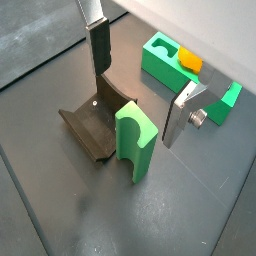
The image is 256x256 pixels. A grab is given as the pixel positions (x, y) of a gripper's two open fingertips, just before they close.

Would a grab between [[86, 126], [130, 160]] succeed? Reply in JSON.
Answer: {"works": false, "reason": "finger_hits_object"}

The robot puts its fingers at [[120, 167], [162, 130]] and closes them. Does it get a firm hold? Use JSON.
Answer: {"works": true}

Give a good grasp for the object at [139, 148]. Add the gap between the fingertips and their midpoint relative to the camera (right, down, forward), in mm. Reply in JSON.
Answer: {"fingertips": [[113, 120], [159, 153]], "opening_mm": 86, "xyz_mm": [17, 10, 253]}

